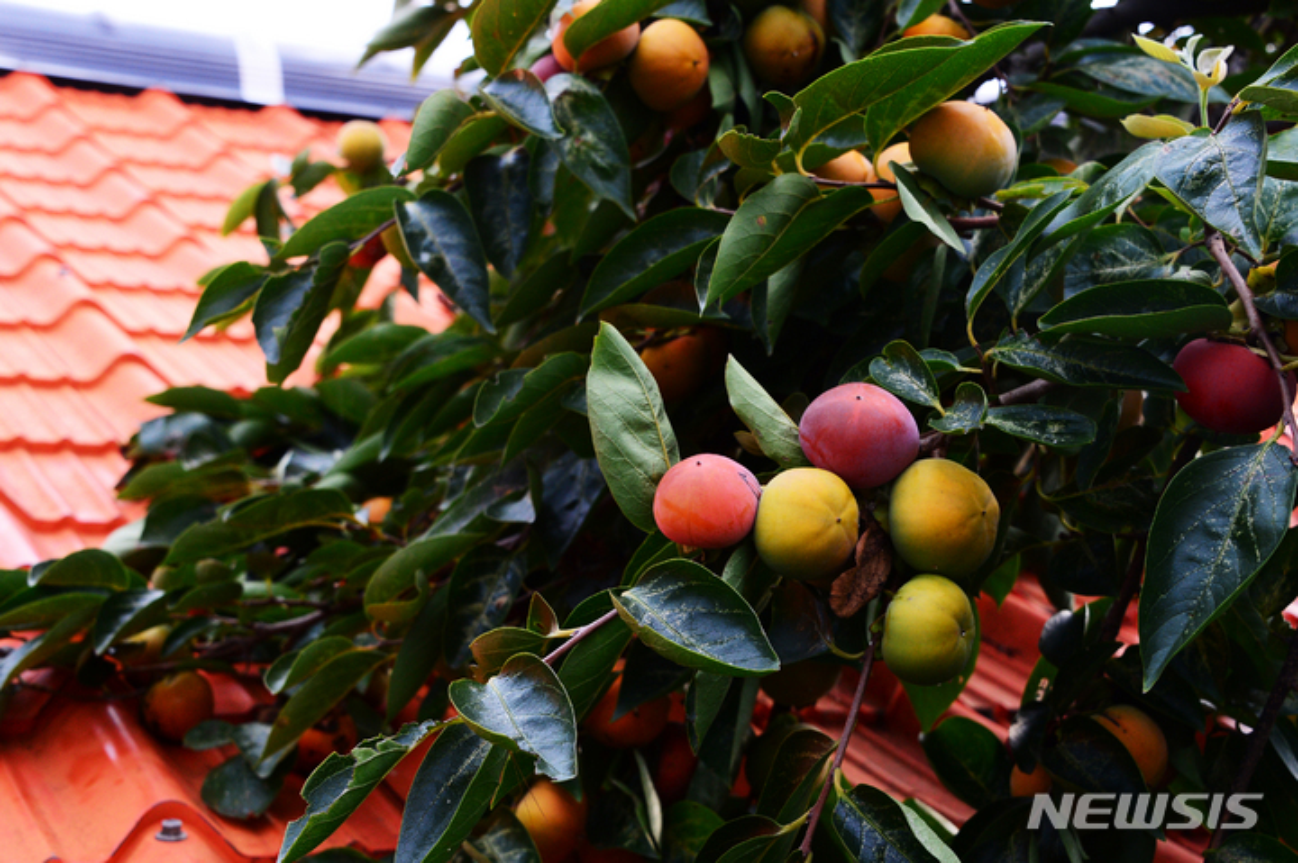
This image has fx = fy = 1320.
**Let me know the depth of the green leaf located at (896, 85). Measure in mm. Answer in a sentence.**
The distance between the lens and the green leaf located at (896, 85) is 706 mm.

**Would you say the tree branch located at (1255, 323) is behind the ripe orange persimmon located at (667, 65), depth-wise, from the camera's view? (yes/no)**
No

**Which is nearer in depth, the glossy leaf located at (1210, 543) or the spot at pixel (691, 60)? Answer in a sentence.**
Between the glossy leaf located at (1210, 543) and the spot at pixel (691, 60), the lens is nearest to the glossy leaf located at (1210, 543).

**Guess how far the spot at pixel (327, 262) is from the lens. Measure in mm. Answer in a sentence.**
The spot at pixel (327, 262) lies at roughly 951 mm from the camera.

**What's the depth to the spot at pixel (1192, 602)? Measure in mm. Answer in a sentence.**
The z-distance from the camera to the spot at pixel (1192, 602) is 615 mm.

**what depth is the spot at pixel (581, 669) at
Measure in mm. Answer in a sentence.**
The spot at pixel (581, 669) sits 679 mm from the camera.

